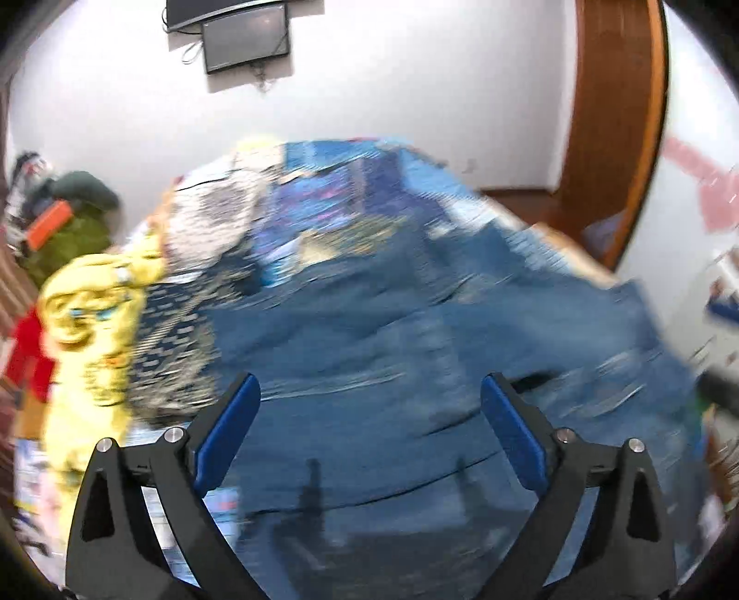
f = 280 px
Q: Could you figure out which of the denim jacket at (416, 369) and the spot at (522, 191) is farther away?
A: the spot at (522, 191)
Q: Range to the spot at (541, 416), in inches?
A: 2.9 inches
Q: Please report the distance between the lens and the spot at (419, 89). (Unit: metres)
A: 1.182 metres
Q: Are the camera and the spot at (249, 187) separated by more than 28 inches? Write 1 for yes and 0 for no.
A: 0
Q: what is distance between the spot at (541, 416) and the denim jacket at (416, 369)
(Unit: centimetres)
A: 17.4 centimetres
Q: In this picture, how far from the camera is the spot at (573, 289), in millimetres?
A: 318 millimetres
